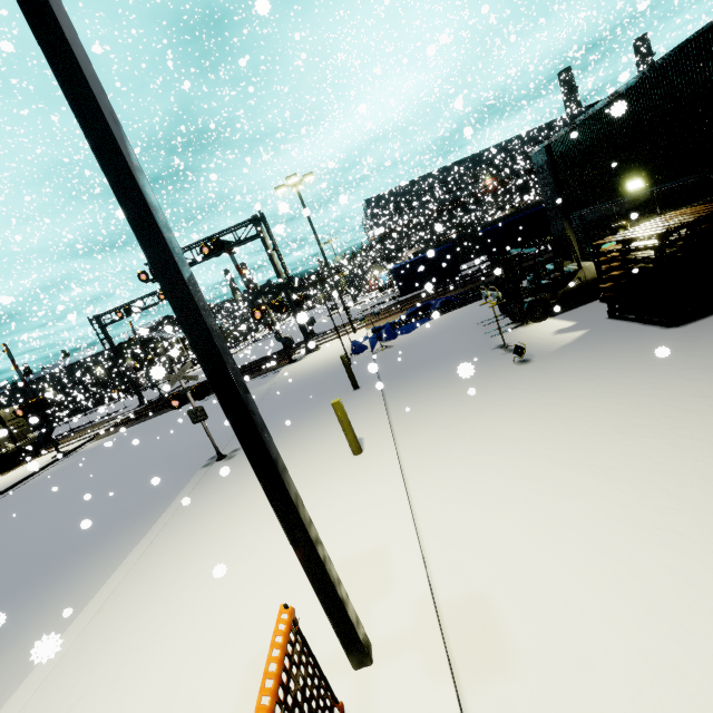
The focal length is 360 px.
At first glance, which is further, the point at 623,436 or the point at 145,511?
the point at 145,511

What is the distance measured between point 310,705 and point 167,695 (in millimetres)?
2146

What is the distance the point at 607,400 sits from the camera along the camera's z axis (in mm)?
5711

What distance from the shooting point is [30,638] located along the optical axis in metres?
5.87

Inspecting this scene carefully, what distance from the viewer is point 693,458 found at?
4020 millimetres

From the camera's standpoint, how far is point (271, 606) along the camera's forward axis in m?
4.15

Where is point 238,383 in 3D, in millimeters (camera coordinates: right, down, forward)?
(-865, 201, 2623)

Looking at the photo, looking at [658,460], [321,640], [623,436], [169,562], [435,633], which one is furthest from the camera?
[169,562]

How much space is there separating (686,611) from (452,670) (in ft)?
6.11

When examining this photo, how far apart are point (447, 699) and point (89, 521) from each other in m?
6.48

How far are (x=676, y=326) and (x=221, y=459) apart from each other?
1104 cm

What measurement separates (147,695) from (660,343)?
933cm

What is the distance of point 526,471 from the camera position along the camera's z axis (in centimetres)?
488

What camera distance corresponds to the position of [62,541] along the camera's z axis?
30.7ft

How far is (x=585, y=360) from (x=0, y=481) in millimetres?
31214

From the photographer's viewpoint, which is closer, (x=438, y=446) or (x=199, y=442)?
(x=438, y=446)

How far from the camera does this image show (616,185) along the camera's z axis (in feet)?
33.2

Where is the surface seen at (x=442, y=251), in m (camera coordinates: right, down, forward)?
(5.20, -6.34, 21.47)

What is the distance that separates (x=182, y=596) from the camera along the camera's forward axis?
495cm

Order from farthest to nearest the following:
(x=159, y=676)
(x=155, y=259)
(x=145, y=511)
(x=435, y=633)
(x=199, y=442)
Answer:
(x=199, y=442) → (x=145, y=511) → (x=159, y=676) → (x=435, y=633) → (x=155, y=259)

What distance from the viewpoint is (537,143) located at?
58656mm

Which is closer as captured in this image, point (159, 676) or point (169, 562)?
point (159, 676)

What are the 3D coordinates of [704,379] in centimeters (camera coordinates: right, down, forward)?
(517, 34, 529)
